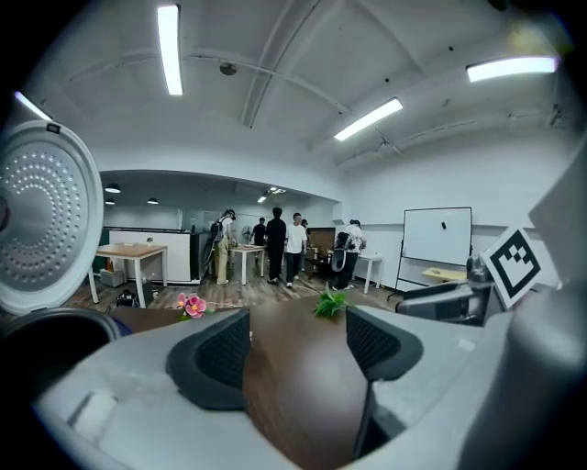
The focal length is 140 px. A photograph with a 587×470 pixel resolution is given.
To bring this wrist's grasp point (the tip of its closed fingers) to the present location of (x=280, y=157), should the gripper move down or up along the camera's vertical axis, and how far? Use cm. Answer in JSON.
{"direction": "up", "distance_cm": 188.3}

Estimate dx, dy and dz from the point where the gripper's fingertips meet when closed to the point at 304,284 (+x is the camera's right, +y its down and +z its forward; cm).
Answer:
(14.0, 91.1, 284.7)

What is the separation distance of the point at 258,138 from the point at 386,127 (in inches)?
99.11

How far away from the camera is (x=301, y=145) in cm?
298.1

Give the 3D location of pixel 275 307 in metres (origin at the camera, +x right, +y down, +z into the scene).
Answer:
(-0.101, 0.304, 0.583)

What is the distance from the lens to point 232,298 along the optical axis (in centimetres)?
194.4

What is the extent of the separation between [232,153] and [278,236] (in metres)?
1.92

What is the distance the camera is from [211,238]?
2416 millimetres

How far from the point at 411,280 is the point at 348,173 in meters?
3.08

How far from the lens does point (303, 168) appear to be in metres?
3.07

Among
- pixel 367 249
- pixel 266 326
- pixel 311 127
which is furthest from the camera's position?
pixel 367 249

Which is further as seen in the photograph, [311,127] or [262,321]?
[311,127]

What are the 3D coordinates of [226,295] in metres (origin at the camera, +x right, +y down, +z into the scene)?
(-1.178, 0.901, 2.040)

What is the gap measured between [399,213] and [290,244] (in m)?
2.35

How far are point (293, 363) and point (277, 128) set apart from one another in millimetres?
3638

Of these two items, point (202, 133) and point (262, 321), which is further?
point (202, 133)

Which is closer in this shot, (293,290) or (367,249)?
(293,290)

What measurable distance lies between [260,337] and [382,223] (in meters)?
3.18

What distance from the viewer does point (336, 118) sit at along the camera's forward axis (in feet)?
6.93

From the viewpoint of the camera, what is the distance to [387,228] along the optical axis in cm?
272.7

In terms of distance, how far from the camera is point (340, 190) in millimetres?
3622

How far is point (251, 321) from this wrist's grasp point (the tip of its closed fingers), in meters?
0.47

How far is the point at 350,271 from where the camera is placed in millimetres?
2685

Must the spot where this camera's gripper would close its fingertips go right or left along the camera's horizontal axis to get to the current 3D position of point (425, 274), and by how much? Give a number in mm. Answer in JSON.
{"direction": "right", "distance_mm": 1620}

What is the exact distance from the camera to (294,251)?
2.88 m

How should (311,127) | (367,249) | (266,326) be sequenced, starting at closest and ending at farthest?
(266,326), (311,127), (367,249)

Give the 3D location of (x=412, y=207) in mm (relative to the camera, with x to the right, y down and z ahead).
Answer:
(2187, -619, 2196)
